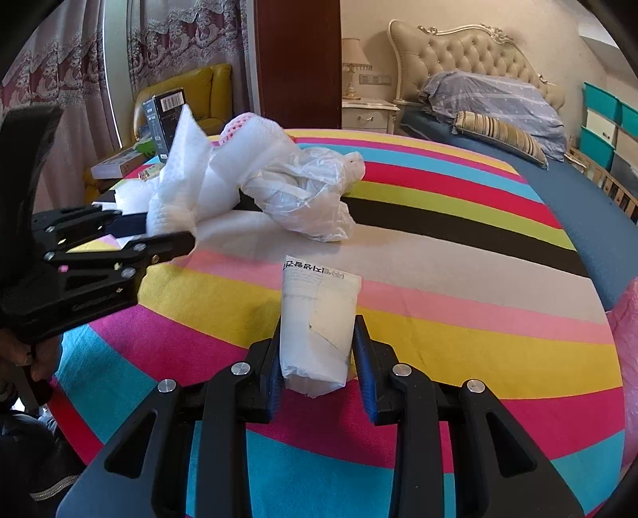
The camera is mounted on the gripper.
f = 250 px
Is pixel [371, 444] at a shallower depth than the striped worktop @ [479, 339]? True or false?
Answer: true
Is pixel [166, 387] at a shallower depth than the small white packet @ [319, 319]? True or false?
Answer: true
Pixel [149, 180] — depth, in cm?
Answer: 20.4 centimeters
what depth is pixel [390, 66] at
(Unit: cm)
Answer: 135.6 centimeters
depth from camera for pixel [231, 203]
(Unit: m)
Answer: 0.220 meters
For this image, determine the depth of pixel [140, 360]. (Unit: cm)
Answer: 11.5 centimeters
